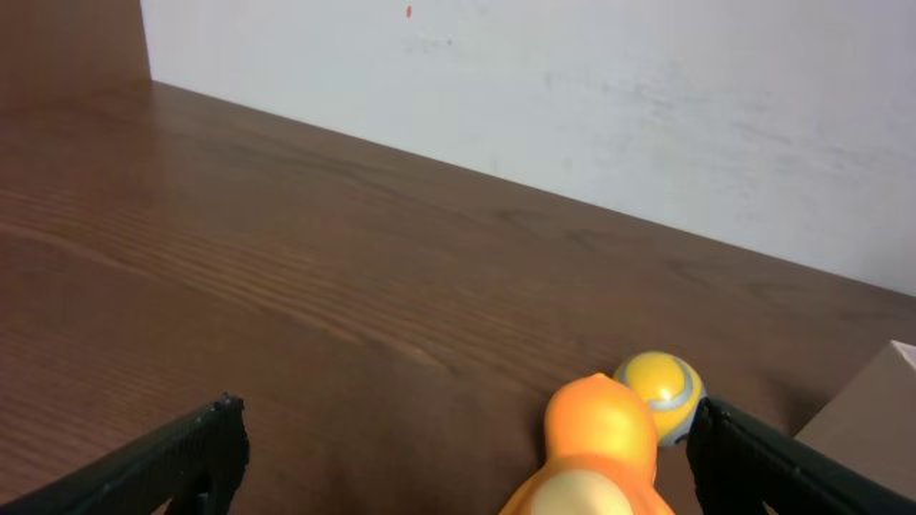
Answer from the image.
**In this wrist-cam shot, should you move up or down to point straight at the orange toy at (593, 479)? Tell me briefly.**
Down, in the camera frame.

**Estimate how far from the lens the orange toy at (593, 479) is. [centimeters] Tell me briefly.**
It's 20.2 cm away.

**Relative to my fingertips, how far to the side is the orange toy at (593, 479), in centimeters? Tell me briefly.**
Should be 5.8 cm right.

**Compute the distance from the fingertips to the ball at (660, 376). [centimeters] Tell me briefly.**
22.6 cm from the fingertips.

